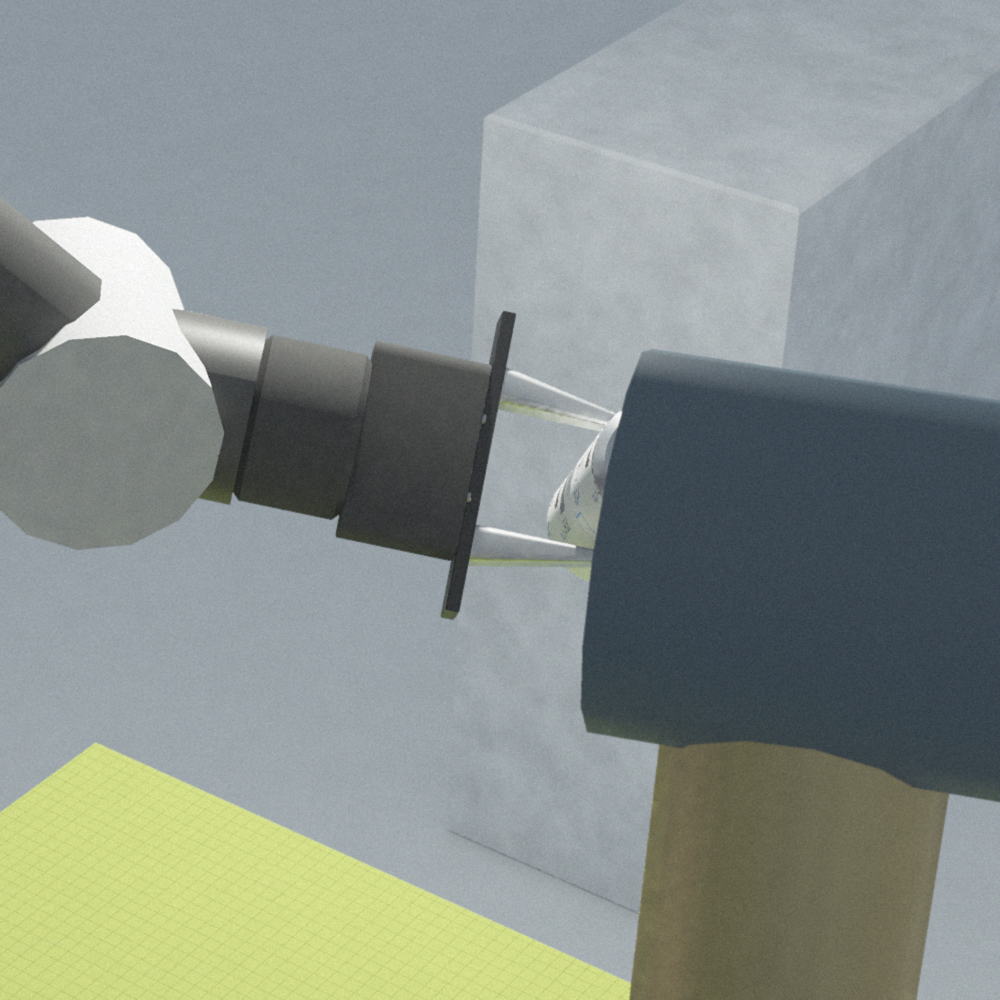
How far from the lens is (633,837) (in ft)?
9.361

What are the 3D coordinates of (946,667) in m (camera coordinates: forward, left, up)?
(0.626, -0.095, -0.036)

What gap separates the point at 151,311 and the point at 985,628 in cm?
62.6

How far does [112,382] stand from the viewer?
116.6 centimetres

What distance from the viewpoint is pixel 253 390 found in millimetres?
1193

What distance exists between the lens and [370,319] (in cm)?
394.8

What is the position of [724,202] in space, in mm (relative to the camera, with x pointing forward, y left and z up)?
(2490, -189, 251)

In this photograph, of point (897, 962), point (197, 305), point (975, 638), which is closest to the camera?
point (975, 638)

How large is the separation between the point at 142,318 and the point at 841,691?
598 millimetres

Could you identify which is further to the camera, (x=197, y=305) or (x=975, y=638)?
(x=197, y=305)

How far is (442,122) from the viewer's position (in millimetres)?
4520

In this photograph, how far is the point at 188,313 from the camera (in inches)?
47.81

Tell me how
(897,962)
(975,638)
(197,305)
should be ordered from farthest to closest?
(197,305), (897,962), (975,638)

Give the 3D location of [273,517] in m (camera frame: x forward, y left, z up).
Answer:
(3.500, 0.268, -0.021)

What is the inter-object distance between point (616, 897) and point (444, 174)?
1709 millimetres

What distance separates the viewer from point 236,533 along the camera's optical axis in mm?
3465

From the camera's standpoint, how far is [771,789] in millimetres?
656

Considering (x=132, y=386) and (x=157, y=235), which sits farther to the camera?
(x=157, y=235)

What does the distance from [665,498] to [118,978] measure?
2.996ft

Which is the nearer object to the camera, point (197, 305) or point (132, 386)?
point (132, 386)

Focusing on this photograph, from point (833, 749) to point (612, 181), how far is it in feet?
6.320

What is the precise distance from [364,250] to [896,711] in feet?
11.567

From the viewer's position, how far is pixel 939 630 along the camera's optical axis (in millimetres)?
624
